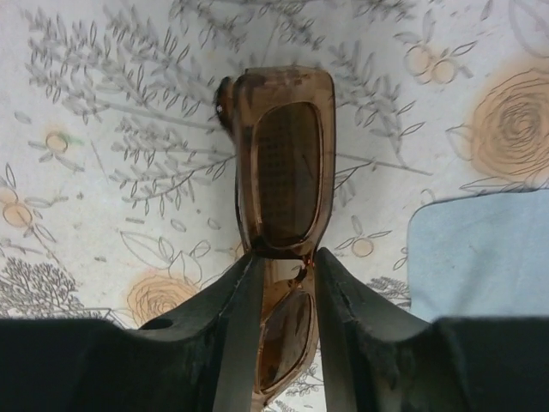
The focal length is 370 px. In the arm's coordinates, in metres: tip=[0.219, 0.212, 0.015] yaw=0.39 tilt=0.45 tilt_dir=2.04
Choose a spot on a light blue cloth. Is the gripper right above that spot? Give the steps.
Light blue cloth: pixel (539, 252)
Going straight down, the gripper lands at: (288, 255)
Gap right in the image ~ 0.108 m
Gap up in the image ~ -0.005 m
Image right, in the arm's axes = (cos(yaw), sin(yaw)) = (cos(0.39), sin(0.39)) = (0.925, 0.380)
Image up, in the arm's axes = (-sin(yaw), cos(yaw)) = (-0.380, 0.925)
Move = gap right * image right + gap up * image up = 0.108 * (0.925, 0.380) + (-0.005) * (-0.380, 0.925) = (0.102, 0.036) m
New position = tip + move = (0.219, 0.212) + (0.102, 0.036) = (0.321, 0.248) m
Distance to move = sqrt(0.102**2 + 0.036**2) = 0.108 m
Lined up (within 0.02 m)? 0.108 >= 0.02, so no
